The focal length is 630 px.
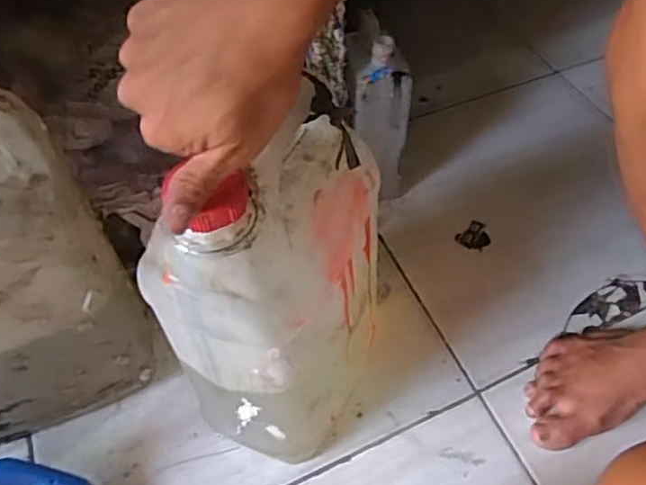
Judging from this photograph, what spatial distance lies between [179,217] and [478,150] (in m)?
0.596

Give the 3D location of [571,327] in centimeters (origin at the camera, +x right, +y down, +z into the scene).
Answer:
(27.6, 9.5, 67.5)

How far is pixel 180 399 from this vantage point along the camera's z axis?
0.654 m

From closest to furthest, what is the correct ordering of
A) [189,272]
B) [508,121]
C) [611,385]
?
[189,272], [611,385], [508,121]

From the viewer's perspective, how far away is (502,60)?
0.972 meters

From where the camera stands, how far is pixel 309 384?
48.5cm

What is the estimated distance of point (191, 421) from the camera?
63.9cm

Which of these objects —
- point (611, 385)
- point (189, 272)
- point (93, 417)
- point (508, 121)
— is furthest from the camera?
point (508, 121)

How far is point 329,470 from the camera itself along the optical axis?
59.6 centimetres

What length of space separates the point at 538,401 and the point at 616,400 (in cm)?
7.3

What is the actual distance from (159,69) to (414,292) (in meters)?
0.449

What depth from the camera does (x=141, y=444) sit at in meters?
0.627

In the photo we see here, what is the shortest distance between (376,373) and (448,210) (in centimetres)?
23.7

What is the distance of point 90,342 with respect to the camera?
0.562 meters

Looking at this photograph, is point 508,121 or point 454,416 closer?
point 454,416

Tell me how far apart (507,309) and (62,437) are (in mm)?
465

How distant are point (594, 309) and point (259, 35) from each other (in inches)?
21.09

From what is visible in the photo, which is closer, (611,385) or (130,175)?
(611,385)

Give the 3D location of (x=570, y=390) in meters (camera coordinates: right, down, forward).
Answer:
(0.241, 0.144, 0.594)

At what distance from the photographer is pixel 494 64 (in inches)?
37.95

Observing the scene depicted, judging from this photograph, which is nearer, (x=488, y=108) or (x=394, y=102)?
(x=394, y=102)

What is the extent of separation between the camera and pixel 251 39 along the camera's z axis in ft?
0.989

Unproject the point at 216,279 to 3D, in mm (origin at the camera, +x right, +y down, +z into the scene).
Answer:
(-61, 21, 381)
